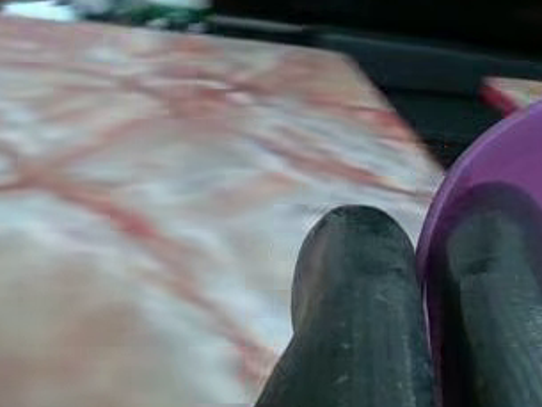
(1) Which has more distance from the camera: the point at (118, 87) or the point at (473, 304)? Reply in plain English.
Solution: I'd go with the point at (118, 87).
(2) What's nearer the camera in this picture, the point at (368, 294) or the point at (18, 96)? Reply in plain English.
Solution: The closer one is the point at (368, 294).
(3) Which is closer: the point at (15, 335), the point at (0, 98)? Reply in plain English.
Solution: The closer one is the point at (15, 335).
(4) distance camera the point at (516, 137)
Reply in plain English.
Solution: The point at (516, 137) sits about 4.3 inches away.
